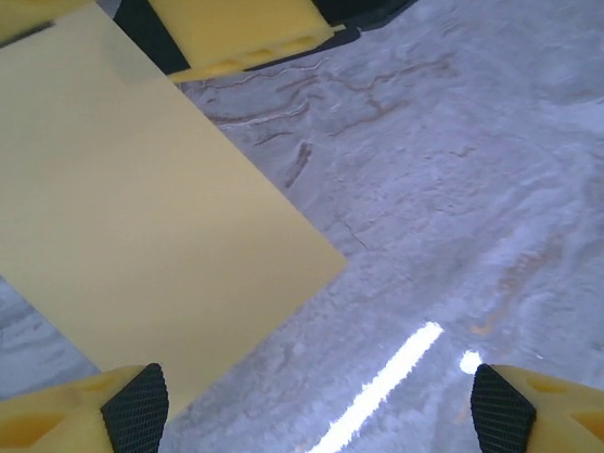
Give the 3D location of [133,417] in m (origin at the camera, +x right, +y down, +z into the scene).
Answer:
(-0.031, 0.036, 0.079)

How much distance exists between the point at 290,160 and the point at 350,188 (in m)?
0.030

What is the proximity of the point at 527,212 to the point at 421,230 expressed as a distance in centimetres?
6.6

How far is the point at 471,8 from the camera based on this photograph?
0.789 feet

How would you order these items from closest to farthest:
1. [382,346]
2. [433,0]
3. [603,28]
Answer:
1. [382,346]
2. [433,0]
3. [603,28]

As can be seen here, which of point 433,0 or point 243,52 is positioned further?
point 433,0

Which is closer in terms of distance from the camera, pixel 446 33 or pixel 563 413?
pixel 563 413

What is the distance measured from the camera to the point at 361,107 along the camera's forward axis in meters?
0.206

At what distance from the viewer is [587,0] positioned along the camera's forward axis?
271 millimetres

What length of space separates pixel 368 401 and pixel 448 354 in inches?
1.73

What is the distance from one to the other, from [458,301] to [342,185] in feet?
0.254

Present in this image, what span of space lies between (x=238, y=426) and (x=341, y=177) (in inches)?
4.42

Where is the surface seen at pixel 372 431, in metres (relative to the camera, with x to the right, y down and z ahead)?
(0.029, 0.085, 0.174)

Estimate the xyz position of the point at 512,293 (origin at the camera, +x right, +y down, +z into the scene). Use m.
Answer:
(0.104, 0.033, 0.207)

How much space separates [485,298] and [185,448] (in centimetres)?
14.7

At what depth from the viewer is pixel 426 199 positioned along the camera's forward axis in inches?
8.07

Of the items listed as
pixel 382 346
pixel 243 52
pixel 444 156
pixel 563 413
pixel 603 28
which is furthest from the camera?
pixel 603 28

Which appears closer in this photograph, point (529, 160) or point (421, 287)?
point (421, 287)

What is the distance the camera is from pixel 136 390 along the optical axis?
0.080 meters

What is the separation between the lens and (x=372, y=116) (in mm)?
206

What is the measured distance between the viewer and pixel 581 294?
0.719 ft

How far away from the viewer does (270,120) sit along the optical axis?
191 millimetres

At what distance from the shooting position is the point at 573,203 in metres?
0.231
